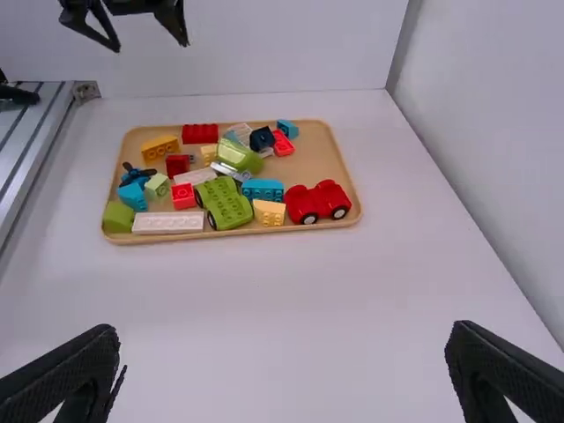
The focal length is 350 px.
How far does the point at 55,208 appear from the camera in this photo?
511 mm

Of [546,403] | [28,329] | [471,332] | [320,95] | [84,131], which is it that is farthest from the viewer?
[320,95]

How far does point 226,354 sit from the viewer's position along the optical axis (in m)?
0.384

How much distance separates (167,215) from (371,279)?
29.5 cm

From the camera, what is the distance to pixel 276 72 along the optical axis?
0.735 meters

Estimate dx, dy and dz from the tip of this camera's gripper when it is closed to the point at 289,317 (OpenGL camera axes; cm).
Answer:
(0.7, -8.8, -32.2)

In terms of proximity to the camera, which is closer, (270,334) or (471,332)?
(471,332)

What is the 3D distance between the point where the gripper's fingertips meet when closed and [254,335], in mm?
324

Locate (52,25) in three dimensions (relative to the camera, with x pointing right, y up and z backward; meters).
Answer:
(-0.408, 0.336, -0.606)

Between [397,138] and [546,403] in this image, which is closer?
[546,403]

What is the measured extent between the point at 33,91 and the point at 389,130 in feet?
2.266

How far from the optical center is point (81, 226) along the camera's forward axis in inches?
19.34

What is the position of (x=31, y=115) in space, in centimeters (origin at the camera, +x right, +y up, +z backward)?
(-43.9, 17.4, -59.6)

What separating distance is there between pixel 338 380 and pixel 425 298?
6.29 inches

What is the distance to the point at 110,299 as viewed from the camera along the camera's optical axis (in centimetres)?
42.0

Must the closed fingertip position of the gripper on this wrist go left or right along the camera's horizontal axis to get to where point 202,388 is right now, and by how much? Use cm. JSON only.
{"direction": "left", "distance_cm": 8.5}

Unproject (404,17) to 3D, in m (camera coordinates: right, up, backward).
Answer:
(0.243, 0.400, -0.690)

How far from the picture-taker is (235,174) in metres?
0.532

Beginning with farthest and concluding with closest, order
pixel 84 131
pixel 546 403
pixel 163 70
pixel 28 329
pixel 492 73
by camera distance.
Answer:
pixel 163 70
pixel 84 131
pixel 492 73
pixel 28 329
pixel 546 403

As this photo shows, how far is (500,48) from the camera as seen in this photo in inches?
19.68

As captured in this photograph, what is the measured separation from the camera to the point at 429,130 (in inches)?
26.94

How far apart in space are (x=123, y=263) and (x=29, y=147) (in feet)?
0.900

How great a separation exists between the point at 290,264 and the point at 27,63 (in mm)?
628

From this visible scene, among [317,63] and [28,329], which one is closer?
[28,329]

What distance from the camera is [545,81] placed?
43.3 centimetres

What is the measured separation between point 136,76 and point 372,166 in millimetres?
502

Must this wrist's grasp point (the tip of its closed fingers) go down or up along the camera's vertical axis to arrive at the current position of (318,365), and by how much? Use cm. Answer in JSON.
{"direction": "down", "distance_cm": 13.1}
